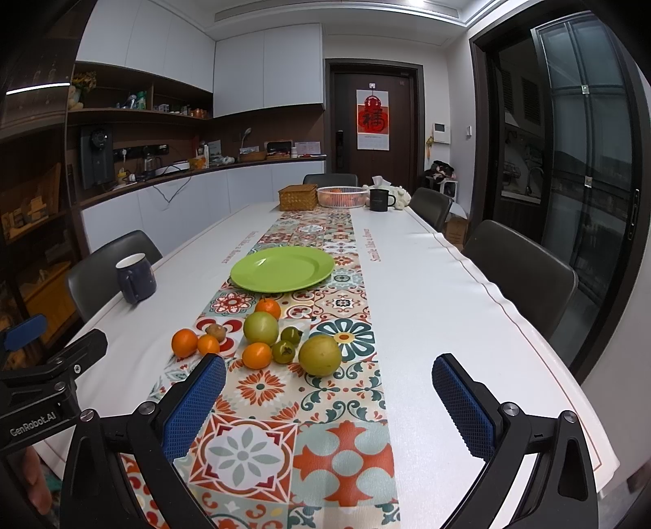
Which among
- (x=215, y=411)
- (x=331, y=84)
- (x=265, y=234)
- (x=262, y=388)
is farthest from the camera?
(x=331, y=84)

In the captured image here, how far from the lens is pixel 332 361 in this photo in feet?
0.872

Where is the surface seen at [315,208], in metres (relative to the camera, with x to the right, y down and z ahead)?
(-0.065, -0.341, 1.153)

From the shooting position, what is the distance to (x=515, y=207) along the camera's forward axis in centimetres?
172.3

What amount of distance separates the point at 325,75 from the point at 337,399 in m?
2.406

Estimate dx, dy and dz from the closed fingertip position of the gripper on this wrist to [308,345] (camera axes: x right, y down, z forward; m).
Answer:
(-0.024, 0.036, 0.145)

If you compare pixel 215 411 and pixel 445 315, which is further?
pixel 445 315

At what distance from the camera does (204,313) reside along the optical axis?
403 mm

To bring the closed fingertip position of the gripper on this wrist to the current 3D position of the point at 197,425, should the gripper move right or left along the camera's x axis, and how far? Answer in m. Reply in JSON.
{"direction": "left", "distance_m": 0.052}

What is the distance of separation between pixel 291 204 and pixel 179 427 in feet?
3.652

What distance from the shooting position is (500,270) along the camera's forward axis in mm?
480

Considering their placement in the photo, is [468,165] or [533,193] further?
[533,193]

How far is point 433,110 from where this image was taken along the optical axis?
1.913 metres

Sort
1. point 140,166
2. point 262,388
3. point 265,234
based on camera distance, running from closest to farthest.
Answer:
point 262,388, point 265,234, point 140,166

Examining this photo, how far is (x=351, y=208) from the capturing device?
1137mm

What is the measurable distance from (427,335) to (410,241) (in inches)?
17.11

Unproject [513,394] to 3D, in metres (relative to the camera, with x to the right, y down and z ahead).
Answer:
(0.230, 0.143, 0.227)

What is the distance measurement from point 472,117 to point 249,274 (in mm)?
2154

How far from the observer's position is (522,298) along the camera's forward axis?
0.401 metres

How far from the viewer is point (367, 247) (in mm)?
670

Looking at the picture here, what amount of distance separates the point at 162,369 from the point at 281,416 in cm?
18.8

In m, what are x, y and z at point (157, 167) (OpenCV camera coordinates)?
(-1.268, -0.830, 1.392)

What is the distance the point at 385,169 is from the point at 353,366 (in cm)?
253.0

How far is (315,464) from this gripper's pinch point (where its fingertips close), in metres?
0.143

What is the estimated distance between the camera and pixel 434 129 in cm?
200.1

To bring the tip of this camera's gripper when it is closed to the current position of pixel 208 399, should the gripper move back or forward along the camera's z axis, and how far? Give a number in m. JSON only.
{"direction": "back", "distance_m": 0.042}

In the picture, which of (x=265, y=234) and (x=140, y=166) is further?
(x=140, y=166)
